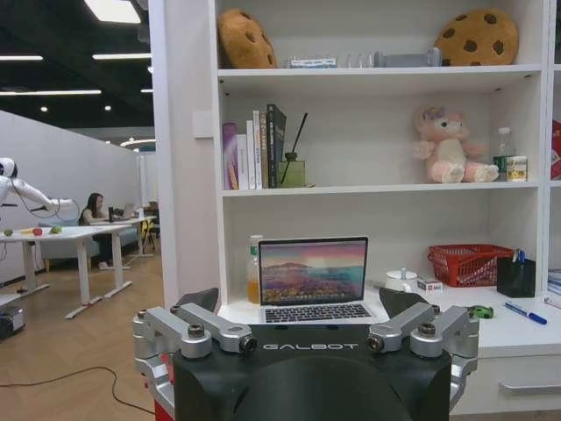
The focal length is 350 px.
* **real distance pixel [308, 196] to the laptop at [313, 279]:** 0.38 metres
* **estimated 3D distance, pixel [258, 146] to pixel [473, 156]:** 0.72 metres
* **the laptop at [313, 279] camera depth:** 0.95 metres
* **measured depth of pixel [58, 40]:** 5.05 metres
* **pixel [213, 276] camera range:** 1.26 metres
* **pixel [153, 278] depth from viewpoint:** 4.18 metres
* **pixel [258, 146] distance from lens:** 1.04 metres
